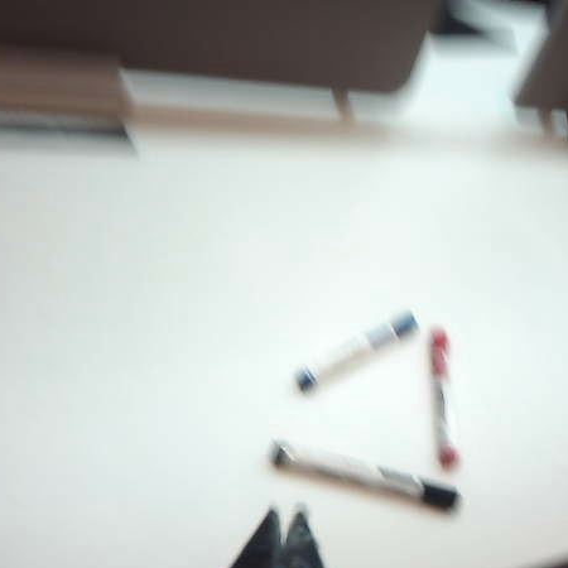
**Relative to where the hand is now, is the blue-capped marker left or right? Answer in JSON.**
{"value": "right"}

